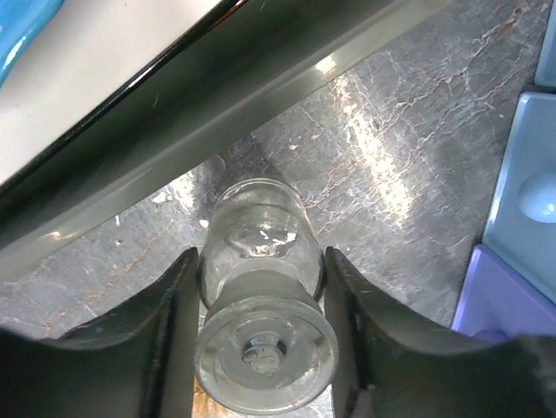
<question>Distance from camera: which is greater, the spot at pixel (272, 417) or the spot at pixel (259, 10)?</question>
<answer>spot at pixel (272, 417)</answer>
<question>How far does the spot at pixel (525, 32) lie from the point of view of this shot in cm? Digits only.</question>
<answer>15.7</answer>
<question>which is nearer, the spot at pixel (433, 329) or the spot at pixel (282, 164)</question>
<answer>spot at pixel (433, 329)</answer>
<question>In terms of distance from the camera, does the spot at pixel (496, 172) exceed the spot at pixel (544, 94)?</question>
<answer>yes</answer>
